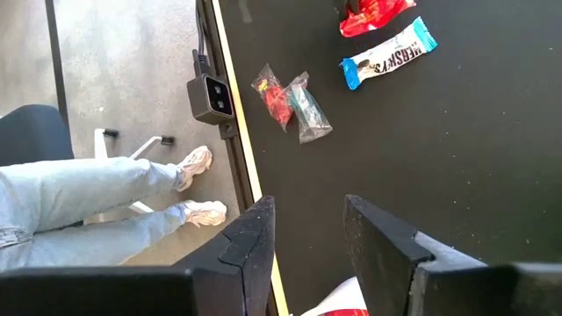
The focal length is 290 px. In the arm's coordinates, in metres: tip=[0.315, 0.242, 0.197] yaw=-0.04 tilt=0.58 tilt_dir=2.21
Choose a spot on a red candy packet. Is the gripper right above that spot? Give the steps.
Red candy packet: pixel (373, 21)
Going straight down, the gripper lands at: (372, 192)
Gap right in the image ≈ 0.008 m
Gap up in the image ≈ 0.166 m
Image right, in the arm's axes = (cos(yaw), sin(yaw)) = (cos(-0.04), sin(-0.04)) = (0.999, -0.040)
Image up, in the arm's axes = (-sin(yaw), cos(yaw)) = (0.040, 0.999)
Move = gap right * image right + gap up * image up = 0.008 * (0.999, -0.040) + 0.166 * (0.040, 0.999) = (0.015, 0.166) m
Goal = tip + move = (0.315, 0.242) + (0.015, 0.166) = (0.330, 0.408) m
Distance to move = sqrt(0.015^2 + 0.166^2) = 0.167 m
Lined up (within 0.02 m)? 0.167 >= 0.02, so no
